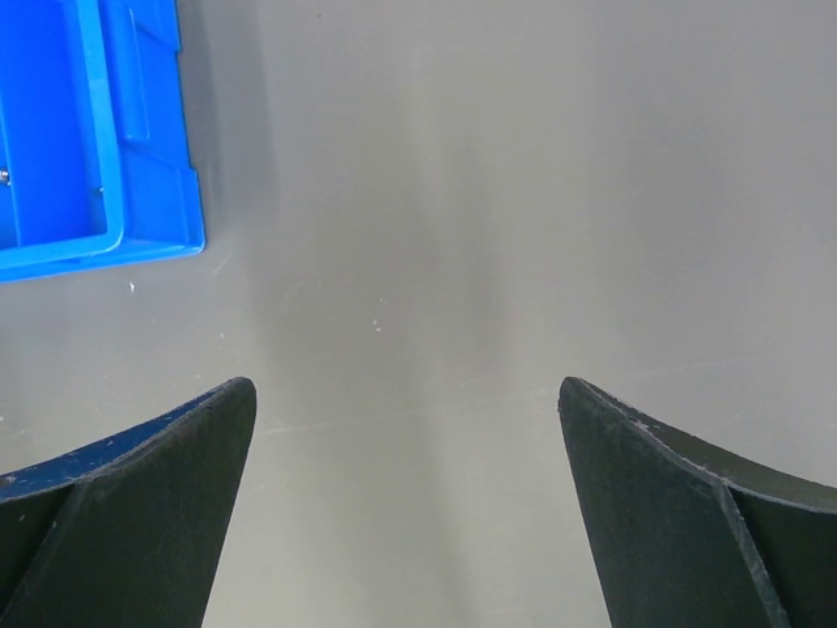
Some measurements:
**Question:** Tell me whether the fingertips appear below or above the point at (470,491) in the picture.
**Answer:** above

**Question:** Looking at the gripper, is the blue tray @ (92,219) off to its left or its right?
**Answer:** left

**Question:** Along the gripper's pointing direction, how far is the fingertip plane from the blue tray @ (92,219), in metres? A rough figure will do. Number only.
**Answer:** 0.20

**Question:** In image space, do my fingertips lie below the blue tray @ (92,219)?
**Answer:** yes

